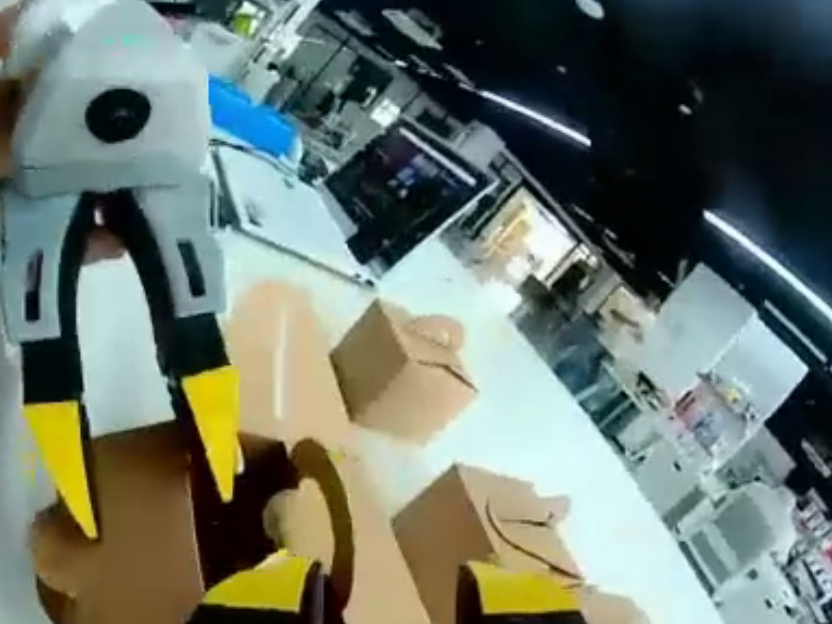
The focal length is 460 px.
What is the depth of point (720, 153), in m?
2.492
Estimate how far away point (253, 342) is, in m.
0.210
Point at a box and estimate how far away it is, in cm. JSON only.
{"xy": [398, 368], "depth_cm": 37.7}
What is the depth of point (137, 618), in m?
0.107
